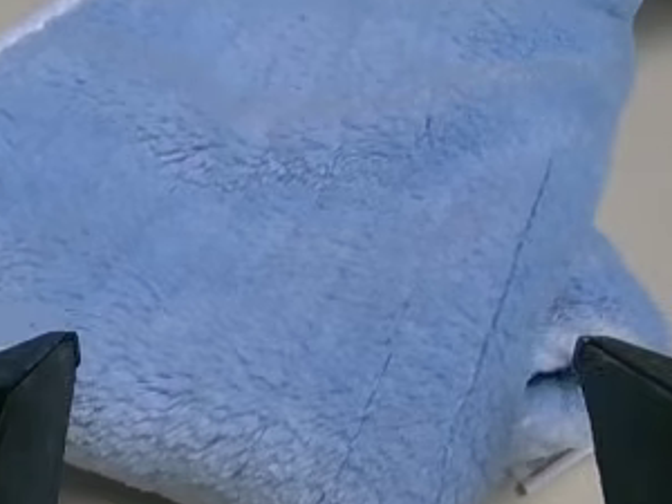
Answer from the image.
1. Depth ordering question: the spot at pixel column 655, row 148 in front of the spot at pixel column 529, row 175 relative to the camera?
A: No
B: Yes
A
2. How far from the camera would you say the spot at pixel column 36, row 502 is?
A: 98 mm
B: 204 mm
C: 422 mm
A
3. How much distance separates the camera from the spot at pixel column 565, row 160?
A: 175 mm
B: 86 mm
A
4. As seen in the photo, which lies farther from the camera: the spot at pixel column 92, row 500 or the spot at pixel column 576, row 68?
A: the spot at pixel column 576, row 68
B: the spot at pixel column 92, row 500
A
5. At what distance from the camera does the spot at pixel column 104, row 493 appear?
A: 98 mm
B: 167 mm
B
